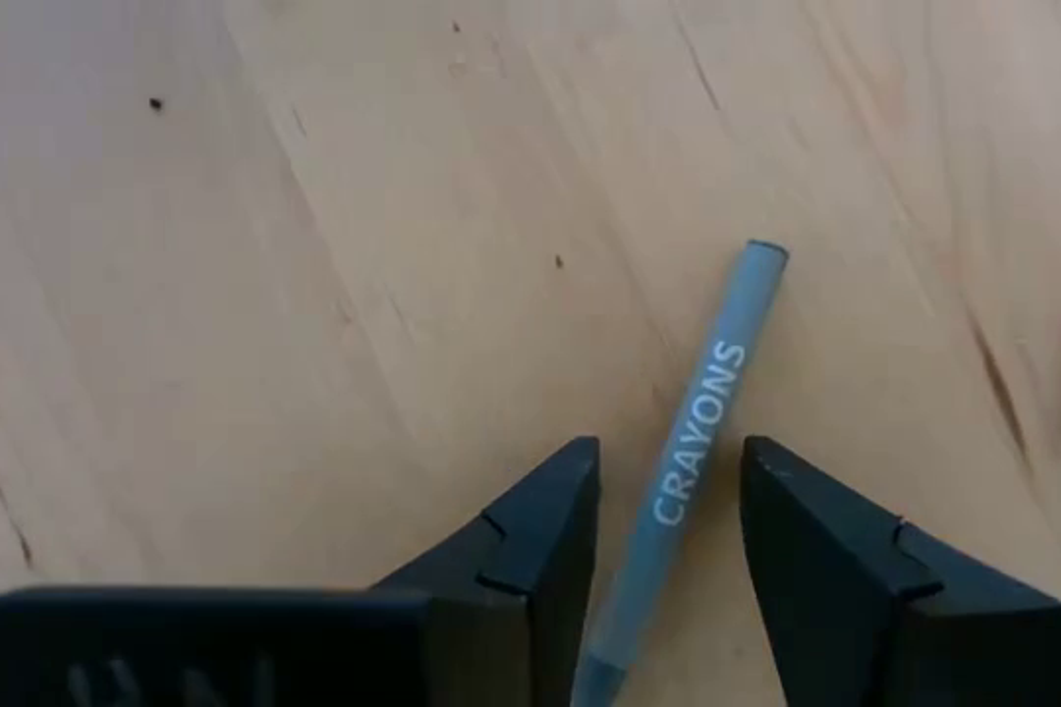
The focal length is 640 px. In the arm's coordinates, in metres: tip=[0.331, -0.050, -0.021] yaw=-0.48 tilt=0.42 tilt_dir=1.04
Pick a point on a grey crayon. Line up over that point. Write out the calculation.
Grey crayon: at (702, 431)
Going straight down, the gripper lands at: (669, 472)
Gap right in the picture ≈ 0.004 m
Gap up in the picture ≈ 0.008 m
Picture right, in the arm's axes = (cos(yaw), sin(yaw)) = (cos(-0.48), sin(-0.48)) = (0.887, -0.462)
Picture up, in the arm's axes = (-sin(yaw), cos(yaw)) = (0.462, 0.887)
Move = gap right * picture right + gap up * picture up = 0.004 * (0.887, -0.462) + 0.008 * (0.462, 0.887) = (0.007, 0.005) m
New position = tip + move = (0.331, -0.050) + (0.007, 0.005) = (0.338, -0.045) m
Length of the move = sqrt(0.007^2 + 0.005^2) = 0.009 m
Lined up before the move (within 0.02 m)? 0.009 < 0.02, so yes
